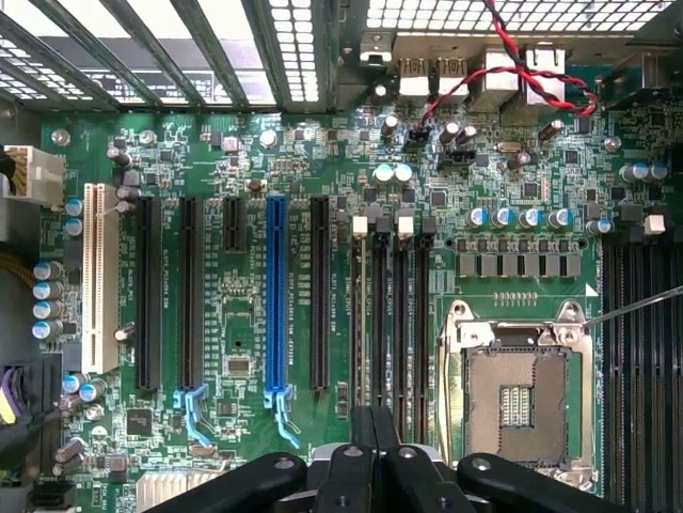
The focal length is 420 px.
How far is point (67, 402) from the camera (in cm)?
19.0
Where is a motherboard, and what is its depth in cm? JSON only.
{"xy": [259, 275], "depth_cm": 20.5}
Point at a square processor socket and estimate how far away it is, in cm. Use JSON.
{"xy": [515, 387], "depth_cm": 20.5}
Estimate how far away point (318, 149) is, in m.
0.206
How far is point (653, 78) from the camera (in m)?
0.185
